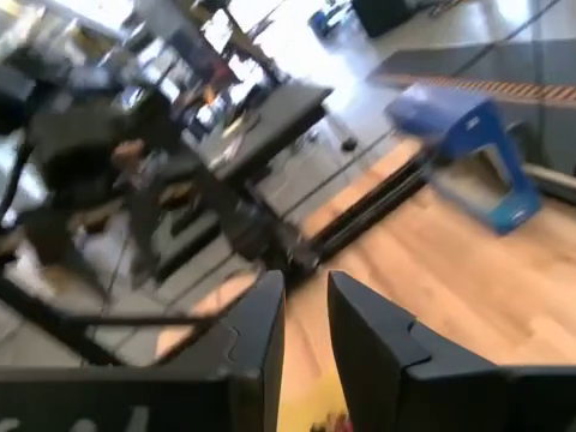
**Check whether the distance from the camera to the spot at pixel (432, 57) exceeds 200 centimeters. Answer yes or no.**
yes

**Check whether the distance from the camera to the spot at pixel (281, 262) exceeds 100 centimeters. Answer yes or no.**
no

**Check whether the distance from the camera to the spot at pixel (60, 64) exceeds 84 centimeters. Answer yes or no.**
no

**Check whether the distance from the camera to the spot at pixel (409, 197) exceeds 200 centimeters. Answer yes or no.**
no

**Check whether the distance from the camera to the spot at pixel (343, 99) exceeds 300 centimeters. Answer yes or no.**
yes

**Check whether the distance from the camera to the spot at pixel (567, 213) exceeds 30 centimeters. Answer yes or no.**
yes

